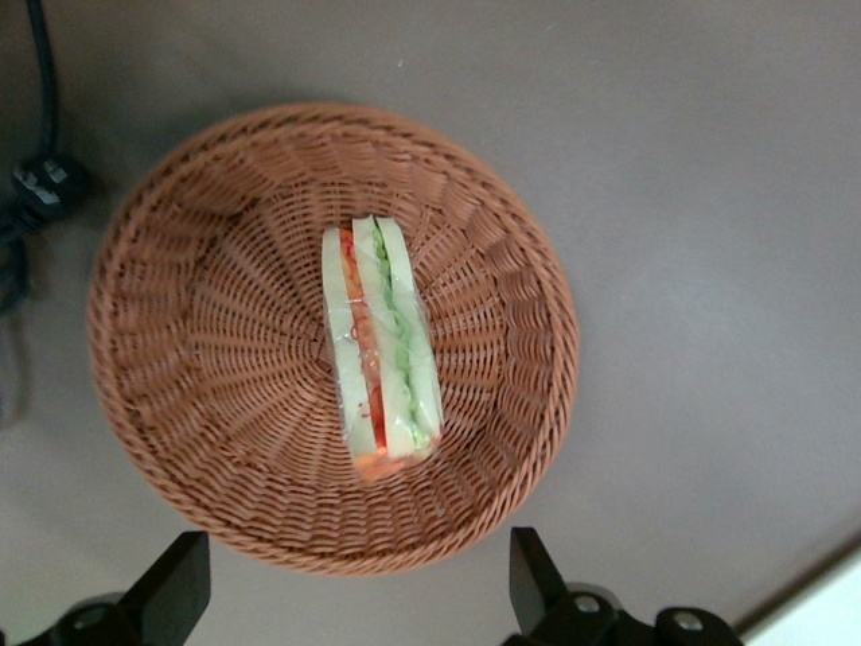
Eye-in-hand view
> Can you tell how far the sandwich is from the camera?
0.269 m
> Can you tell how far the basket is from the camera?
0.336 m
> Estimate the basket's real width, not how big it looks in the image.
0.285 m
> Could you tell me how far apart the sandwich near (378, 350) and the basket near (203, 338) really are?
0.137 m
